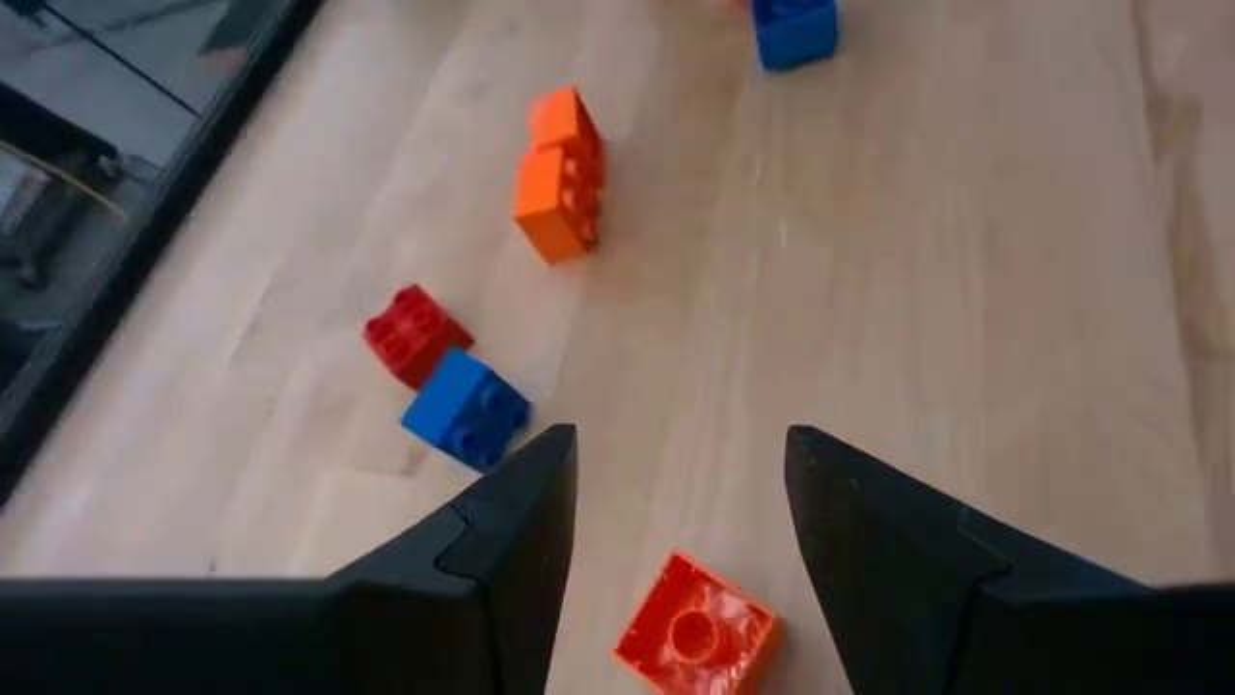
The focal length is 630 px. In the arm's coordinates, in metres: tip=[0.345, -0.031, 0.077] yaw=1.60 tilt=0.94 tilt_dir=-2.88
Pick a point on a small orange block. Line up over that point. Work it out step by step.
Small orange block: at (695, 628)
Spot straight below the gripper: (750, 571)
Error right in the picture ≈ -0.013 m
Error up in the picture ≈ -0.017 m
Picture right, in the arm's axes = (cos(yaw), sin(yaw)) = (cos(1.60), sin(1.60)) = (-0.029, 1.000)
Picture up, in the arm's axes = (-sin(yaw), cos(yaw)) = (-1.000, -0.029)
Move = error right × picture right + error up × picture up = -0.013 × (-0.029, 1.000) + (-0.017) × (-1.000, -0.029) = (0.017, -0.013) m
Goal = tip + move = (0.345, -0.031) + (0.017, -0.013) = (0.362, -0.044) m
Distance to move = √(0.017² + (-0.013)²) = 0.021 m
Lined up already (within 0.02 m)? 0.021 ≥ 0.02, so no
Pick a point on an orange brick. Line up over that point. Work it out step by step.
Orange brick: at (562, 176)
Spot straight below the gripper: (750, 571)
Error right in the picture ≈ -0.052 m
Error up in the picture ≈ 0.147 m
Picture right, in the arm's axes = (cos(yaw), sin(yaw)) = (cos(1.60), sin(1.60)) = (-0.029, 1.000)
Picture up, in the arm's axes = (-sin(yaw), cos(yaw)) = (-1.000, -0.029)
Move = error right × picture right + error up × picture up = -0.052 × (-0.029, 1.000) + 0.147 × (-1.000, -0.029) = (-0.145, -0.056) m
Goal = tip + move = (0.345, -0.031) + (-0.145, -0.056) = (0.200, -0.087) m
Distance to move = √((-0.145)² + (-0.056)²) = 0.155 m
Lined up already (within 0.02 m)? 0.155 ≥ 0.02, so no
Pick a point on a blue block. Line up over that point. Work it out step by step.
Blue block: at (466, 410)
Spot straight below the gripper: (750, 571)
Error right in the picture ≈ -0.084 m
Error up in the picture ≈ 0.052 m
Picture right, in the arm's axes = (cos(yaw), sin(yaw)) = (cos(1.60), sin(1.60)) = (-0.029, 1.000)
Picture up, in the arm's axes = (-sin(yaw), cos(yaw)) = (-1.000, -0.029)
Move = error right × picture right + error up × picture up = -0.084 × (-0.029, 1.000) + 0.052 × (-1.000, -0.029) = (-0.050, -0.086) m
Goal = tip + move = (0.345, -0.031) + (-0.050, -0.086) = (0.295, -0.117) m
Distance to move = √((-0.050)² + (-0.086)²) = 0.099 m
Lined up already (within 0.02 m)? 0.099 ≥ 0.02, so no
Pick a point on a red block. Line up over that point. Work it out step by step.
Red block: at (410, 334)
Spot straight below the gripper: (750, 571)
Error right in the picture ≈ -0.120 m
Error up in the picture ≈ 0.096 m
Picture right, in the arm's axes = (cos(yaw), sin(yaw)) = (cos(1.60), sin(1.60)) = (-0.029, 1.000)
Picture up, in the arm's axes = (-sin(yaw), cos(yaw)) = (-1.000, -0.029)
Move = error right × picture right + error up × picture up = -0.120 × (-0.029, 1.000) + 0.096 × (-1.000, -0.029) = (-0.093, -0.123) m
Goal = tip + move = (0.345, -0.031) + (-0.093, -0.123) = (0.252, -0.154) m
Distance to move = √((-0.093)² + (-0.123)²) = 0.154 m
Lined up already (within 0.02 m)? 0.154 ≥ 0.02, so no
